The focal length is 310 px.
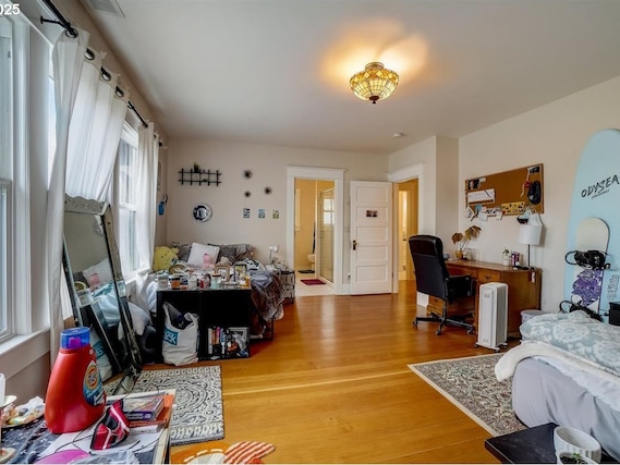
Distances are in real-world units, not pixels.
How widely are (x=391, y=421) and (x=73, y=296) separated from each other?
1.97 meters

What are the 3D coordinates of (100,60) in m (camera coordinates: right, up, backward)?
(-1.30, 1.08, -1.96)

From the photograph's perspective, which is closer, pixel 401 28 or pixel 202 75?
pixel 401 28

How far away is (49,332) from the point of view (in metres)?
1.55

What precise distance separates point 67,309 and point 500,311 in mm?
3540

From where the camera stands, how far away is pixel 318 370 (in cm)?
259

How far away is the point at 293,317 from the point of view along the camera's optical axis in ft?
13.6

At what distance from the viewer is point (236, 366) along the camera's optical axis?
2.68 meters

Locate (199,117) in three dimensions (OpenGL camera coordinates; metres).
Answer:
(-1.37, 1.45, -3.90)

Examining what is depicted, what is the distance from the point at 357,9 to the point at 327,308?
369 cm

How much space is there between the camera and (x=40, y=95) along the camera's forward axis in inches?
60.0

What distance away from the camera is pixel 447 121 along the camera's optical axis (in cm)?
389

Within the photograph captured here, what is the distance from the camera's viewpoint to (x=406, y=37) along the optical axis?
2.16 metres

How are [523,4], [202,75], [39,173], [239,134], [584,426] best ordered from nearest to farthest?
[584,426]
[39,173]
[523,4]
[202,75]
[239,134]

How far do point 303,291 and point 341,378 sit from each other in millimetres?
3452

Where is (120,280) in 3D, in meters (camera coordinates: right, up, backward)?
(-1.44, -0.36, -2.39)

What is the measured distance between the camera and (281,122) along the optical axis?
159 inches

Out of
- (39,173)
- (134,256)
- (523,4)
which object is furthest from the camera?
(134,256)

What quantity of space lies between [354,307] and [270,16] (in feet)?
12.4

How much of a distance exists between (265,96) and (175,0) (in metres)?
1.38

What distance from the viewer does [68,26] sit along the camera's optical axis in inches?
62.5

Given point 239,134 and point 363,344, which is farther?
point 239,134

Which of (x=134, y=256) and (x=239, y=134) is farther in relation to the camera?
(x=239, y=134)
